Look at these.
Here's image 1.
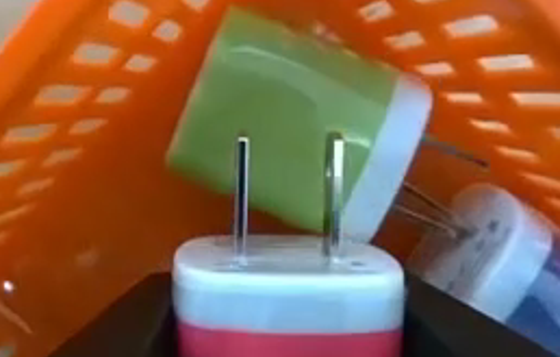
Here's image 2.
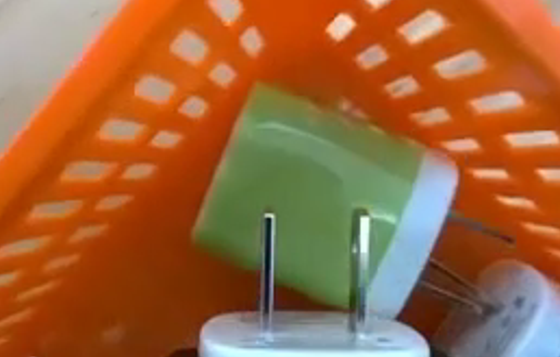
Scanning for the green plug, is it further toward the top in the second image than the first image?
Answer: No
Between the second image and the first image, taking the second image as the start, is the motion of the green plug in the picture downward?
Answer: No
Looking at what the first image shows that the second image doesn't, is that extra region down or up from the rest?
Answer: Down
